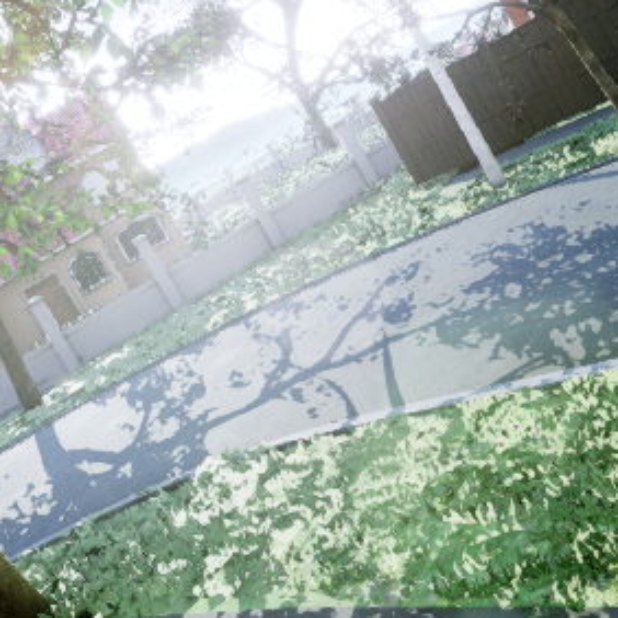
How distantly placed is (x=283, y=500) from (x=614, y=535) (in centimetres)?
343

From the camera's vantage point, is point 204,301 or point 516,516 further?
point 204,301

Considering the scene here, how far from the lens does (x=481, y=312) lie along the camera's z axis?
9.73 metres

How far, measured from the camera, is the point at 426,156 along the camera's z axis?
60.5 feet

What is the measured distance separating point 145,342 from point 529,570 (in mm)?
15116

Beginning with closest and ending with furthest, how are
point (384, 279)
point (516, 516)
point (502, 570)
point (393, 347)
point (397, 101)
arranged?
point (502, 570) → point (516, 516) → point (393, 347) → point (384, 279) → point (397, 101)

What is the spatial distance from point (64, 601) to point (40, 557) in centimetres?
135

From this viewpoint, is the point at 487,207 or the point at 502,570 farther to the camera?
the point at 487,207

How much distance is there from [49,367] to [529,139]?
14.9m

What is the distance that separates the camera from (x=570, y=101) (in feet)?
54.1

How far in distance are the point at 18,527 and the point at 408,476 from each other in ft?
23.9

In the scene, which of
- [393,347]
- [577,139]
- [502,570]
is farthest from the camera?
[577,139]

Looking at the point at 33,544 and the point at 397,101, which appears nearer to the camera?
the point at 33,544

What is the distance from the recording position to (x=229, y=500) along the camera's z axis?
334 inches

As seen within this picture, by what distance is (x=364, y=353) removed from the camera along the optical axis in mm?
10472

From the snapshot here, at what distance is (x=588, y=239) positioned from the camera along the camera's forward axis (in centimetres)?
1009

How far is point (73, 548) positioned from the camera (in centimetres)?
911

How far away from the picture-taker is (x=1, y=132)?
28.6 meters

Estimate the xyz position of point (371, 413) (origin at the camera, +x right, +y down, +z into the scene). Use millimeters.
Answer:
(666, 1154, 8739)

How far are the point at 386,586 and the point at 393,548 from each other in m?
0.41

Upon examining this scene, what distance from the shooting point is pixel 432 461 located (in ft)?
23.1

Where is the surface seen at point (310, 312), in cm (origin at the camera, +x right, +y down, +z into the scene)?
(-6, -2, 1391)

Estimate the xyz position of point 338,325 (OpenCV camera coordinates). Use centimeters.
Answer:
(42, 19, 1224)
